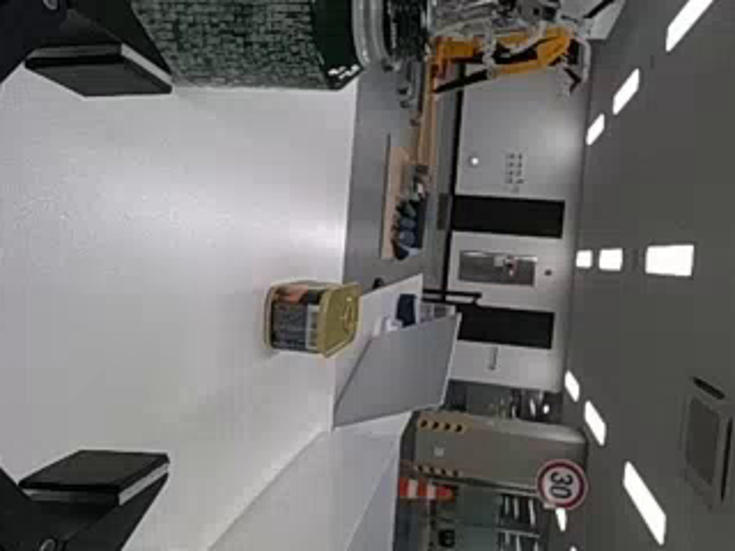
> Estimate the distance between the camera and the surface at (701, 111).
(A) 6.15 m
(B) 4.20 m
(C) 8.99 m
B
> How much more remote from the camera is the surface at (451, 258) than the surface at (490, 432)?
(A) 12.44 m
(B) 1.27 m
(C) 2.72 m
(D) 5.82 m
C
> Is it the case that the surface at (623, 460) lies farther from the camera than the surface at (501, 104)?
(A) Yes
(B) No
B
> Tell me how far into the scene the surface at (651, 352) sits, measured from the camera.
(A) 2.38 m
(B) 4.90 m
B
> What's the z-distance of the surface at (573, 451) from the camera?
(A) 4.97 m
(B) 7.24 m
B
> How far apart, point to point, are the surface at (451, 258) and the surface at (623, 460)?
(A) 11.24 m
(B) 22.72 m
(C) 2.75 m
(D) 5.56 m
D
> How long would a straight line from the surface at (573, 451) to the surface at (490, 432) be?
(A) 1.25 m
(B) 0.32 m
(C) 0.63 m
A
